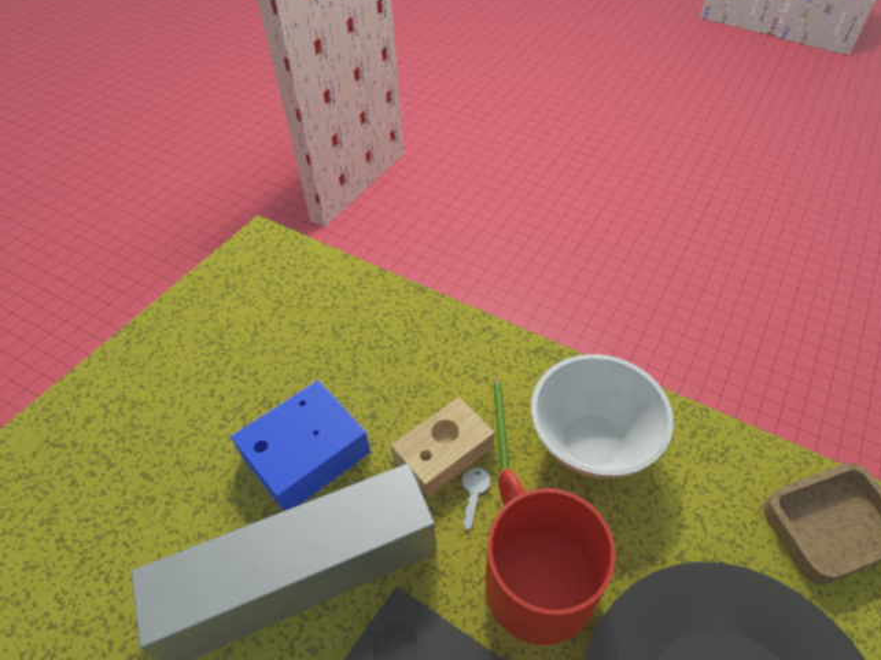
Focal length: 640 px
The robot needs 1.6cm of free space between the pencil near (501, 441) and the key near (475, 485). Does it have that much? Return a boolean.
false
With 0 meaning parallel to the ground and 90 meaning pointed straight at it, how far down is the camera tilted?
50 degrees
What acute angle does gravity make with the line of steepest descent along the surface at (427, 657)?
90 degrees
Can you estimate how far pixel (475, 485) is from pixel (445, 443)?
4.6cm
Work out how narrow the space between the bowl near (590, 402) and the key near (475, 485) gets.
5.9cm
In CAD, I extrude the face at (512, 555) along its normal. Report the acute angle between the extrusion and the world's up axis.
0 degrees
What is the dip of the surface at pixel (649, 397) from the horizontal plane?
68 degrees
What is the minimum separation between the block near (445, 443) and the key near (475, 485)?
0.4cm
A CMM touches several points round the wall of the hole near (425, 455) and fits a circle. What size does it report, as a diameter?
1.1cm
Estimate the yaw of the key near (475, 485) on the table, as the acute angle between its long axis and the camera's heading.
24 degrees
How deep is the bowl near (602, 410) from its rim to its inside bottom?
5.1cm
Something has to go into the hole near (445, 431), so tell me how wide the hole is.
2.5cm
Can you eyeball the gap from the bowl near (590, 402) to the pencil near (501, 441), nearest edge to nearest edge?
3.8cm
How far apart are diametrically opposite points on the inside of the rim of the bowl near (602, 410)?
11.6cm
